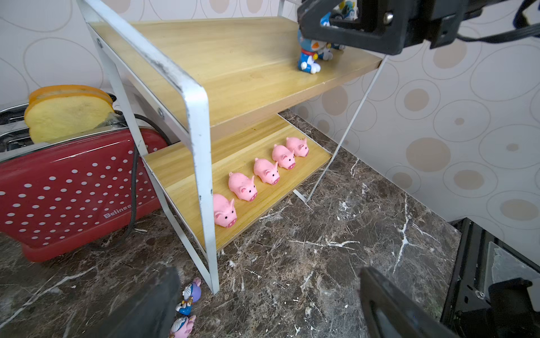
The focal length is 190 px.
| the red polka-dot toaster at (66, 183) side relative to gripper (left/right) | left |
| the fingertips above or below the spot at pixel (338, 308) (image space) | above |
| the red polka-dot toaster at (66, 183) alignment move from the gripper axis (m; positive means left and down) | 0.294, 0.054 |
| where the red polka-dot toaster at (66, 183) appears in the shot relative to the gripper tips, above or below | above |
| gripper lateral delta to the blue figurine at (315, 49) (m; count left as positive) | -0.045 |
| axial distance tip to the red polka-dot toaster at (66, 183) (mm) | 174 |
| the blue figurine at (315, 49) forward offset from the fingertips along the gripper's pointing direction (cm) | 14.2 |
